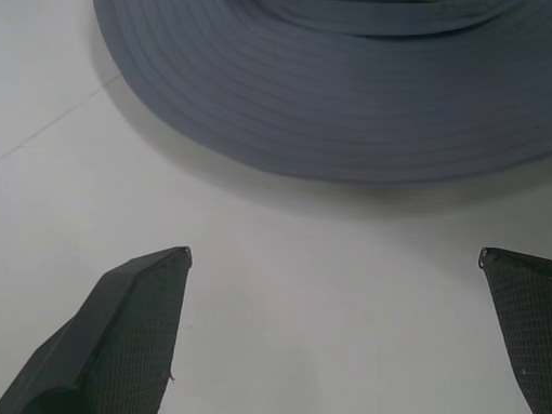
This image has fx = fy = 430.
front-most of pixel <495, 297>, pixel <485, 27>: Pixel <495, 297>
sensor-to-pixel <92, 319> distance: 66 millimetres
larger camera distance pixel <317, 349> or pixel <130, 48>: Pixel <130, 48>
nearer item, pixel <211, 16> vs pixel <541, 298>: Pixel <541, 298>
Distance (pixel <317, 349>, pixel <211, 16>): 178 millimetres
